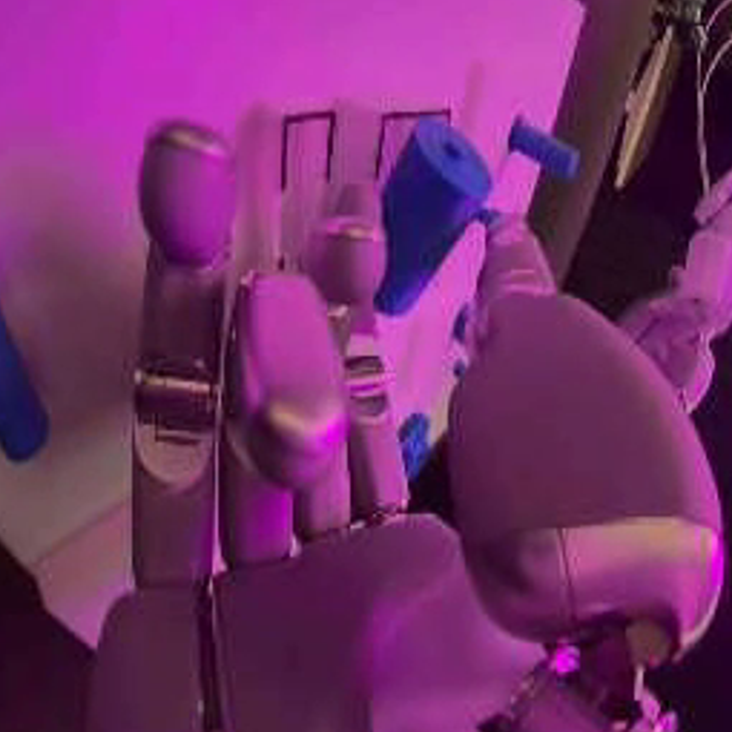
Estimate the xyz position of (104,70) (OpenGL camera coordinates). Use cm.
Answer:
(-6.1, 5.0, -6.5)

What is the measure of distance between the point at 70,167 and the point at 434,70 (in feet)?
0.447

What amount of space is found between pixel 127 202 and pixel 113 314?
27mm

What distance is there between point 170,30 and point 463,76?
0.134m

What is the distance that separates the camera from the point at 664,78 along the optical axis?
3.454ft

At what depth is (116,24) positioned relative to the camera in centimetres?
6.1

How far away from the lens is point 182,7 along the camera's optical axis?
69 mm

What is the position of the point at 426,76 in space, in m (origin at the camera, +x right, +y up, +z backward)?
(0.023, 0.095, -0.137)

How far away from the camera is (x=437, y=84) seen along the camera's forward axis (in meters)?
0.145

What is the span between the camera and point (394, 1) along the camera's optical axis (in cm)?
10.8

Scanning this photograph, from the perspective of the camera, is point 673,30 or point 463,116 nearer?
point 463,116

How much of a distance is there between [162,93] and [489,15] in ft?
0.496

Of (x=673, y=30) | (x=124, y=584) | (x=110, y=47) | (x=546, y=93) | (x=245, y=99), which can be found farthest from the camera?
(x=673, y=30)

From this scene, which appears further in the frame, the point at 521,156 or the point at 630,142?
the point at 630,142

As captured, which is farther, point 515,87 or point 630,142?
point 630,142

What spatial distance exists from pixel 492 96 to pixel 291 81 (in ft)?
0.425

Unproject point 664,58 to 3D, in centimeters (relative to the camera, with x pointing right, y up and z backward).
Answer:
(115.0, 92.7, -98.7)

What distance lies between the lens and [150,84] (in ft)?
0.242

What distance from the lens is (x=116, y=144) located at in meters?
0.076

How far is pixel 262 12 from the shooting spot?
83mm

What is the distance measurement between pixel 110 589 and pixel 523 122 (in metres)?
0.291

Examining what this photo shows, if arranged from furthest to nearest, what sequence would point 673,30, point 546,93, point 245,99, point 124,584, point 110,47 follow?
point 673,30 > point 546,93 > point 124,584 > point 245,99 > point 110,47

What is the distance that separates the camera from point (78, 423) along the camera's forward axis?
0.103 metres
